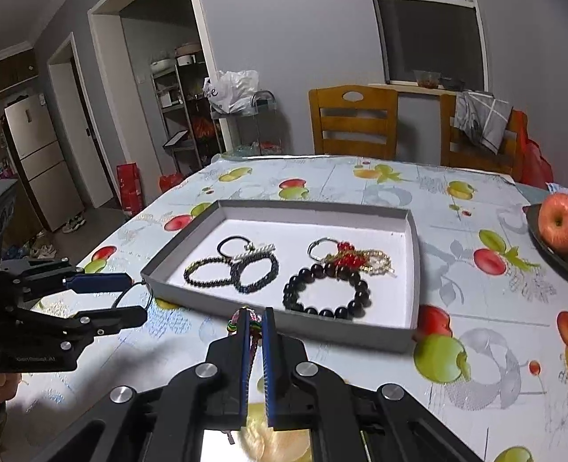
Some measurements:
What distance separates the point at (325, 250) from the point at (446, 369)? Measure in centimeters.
Roughly 20.3 centimetres.

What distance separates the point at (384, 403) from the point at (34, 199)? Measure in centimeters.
Roughly 364.5 centimetres.

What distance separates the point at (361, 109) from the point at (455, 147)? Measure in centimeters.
Roughly 46.5 centimetres.

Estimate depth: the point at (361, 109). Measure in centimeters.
Roughly 114.4 centimetres.

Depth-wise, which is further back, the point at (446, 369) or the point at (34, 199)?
The point at (34, 199).

